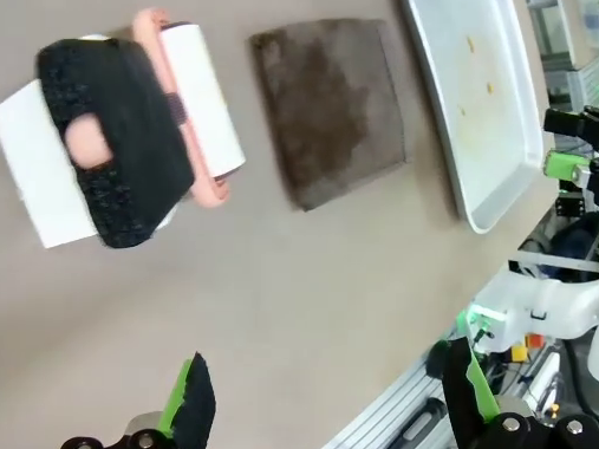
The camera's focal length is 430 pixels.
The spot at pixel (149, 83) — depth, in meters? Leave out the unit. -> 0.193
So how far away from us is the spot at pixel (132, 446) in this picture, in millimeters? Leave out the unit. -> 85
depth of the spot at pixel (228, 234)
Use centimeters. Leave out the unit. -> 35.0
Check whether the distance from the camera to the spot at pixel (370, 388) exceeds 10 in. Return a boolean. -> true
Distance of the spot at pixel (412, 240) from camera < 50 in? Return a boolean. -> true
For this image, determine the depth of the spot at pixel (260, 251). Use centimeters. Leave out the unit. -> 37.1
